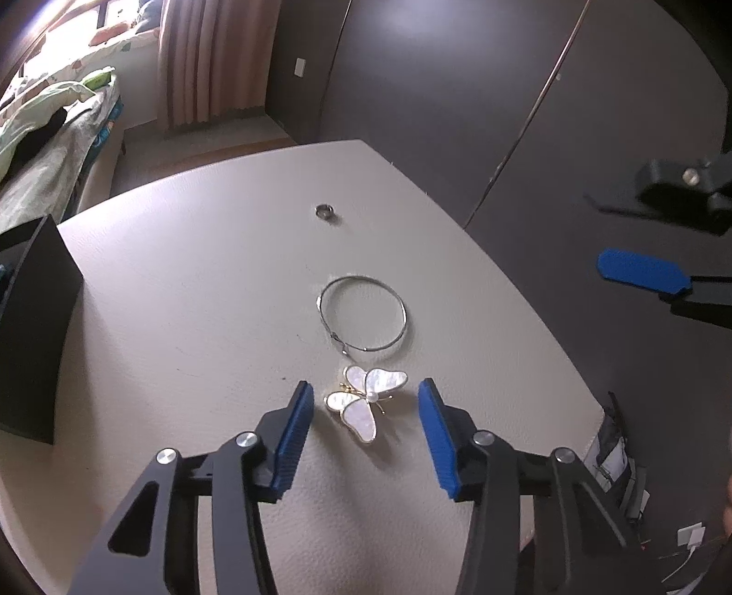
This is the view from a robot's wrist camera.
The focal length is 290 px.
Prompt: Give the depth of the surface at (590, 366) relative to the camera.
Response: About 17.8 in.

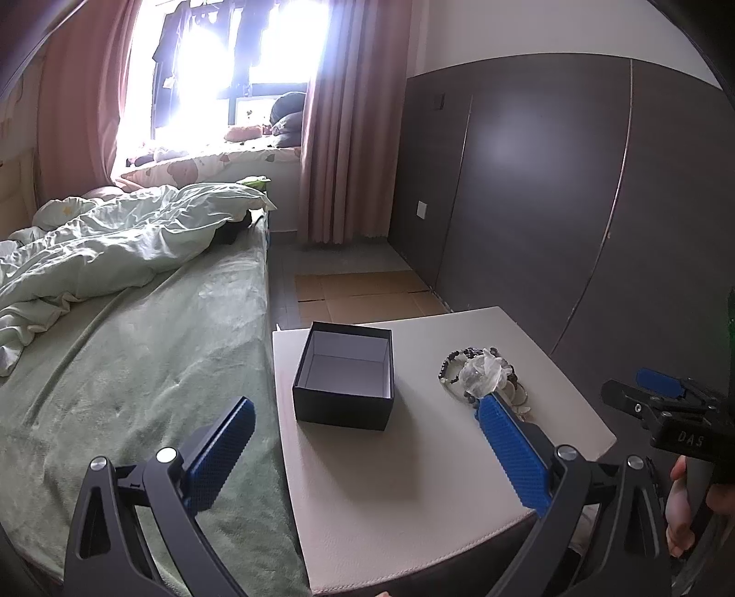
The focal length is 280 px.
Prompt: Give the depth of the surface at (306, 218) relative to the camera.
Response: About 65.0 in.

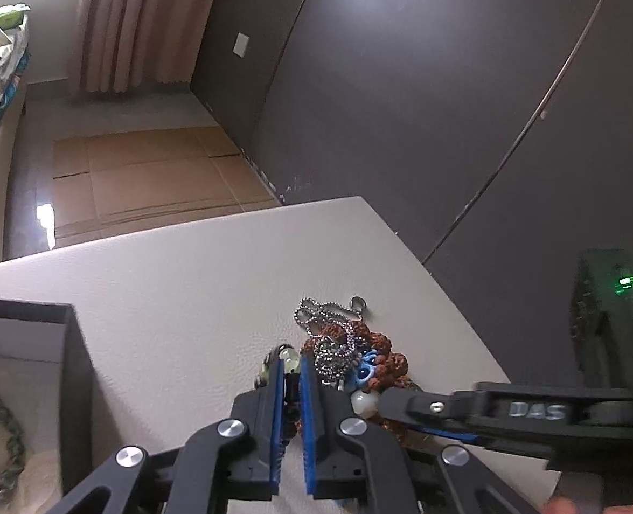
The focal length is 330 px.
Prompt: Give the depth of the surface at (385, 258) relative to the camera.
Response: About 12.2 in.

